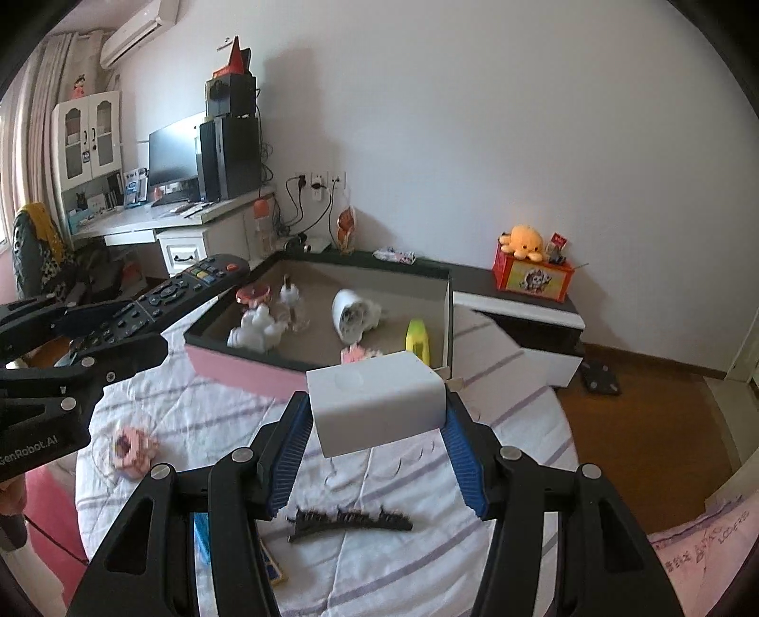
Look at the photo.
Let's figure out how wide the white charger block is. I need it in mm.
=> 47 mm
